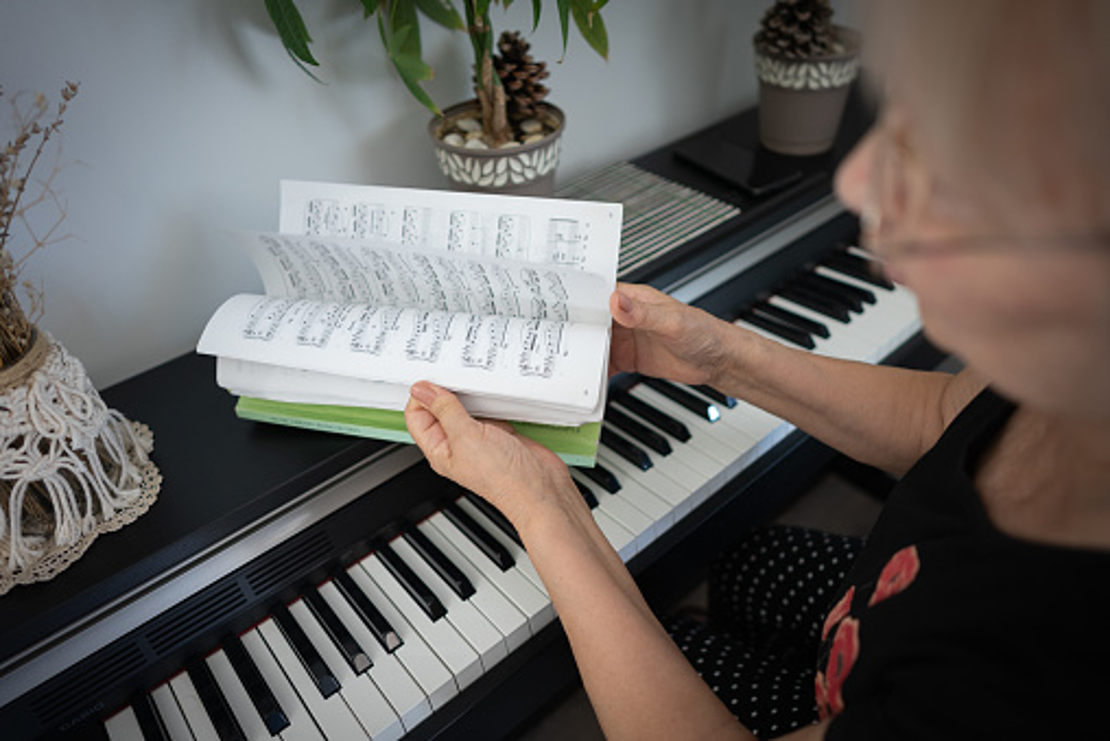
Question: What's the grasp width for the patterned plant pot at pixel (499, 160) in centimetres? Just the number.
Answer: 10.8

Question: How long is the book page at pixel (420, 348), measured along its longest visible side in centimetres? Just the number.
Answer: 29.9

Question: Give the true size of the green book cover along its longest axis. Answer in centimetres. Just the number.
Answer: 28.8

Question: From where this photo was taken, how far away is the book page at pixel (420, 348) in centimetres? Just the number.
Answer: 70.3

Question: Before I go further, how long is the open book at pixel (424, 313) in centimetres? Just the number.
Answer: 30.4

Question: width of the white piano key at pixel (383, 663) in centimetres? Just the number.
Answer: 2.3

Question: How far is the white piano key at pixel (383, 663) from where the picture was taken in centimetres? Just the number.
Answer: 69.8

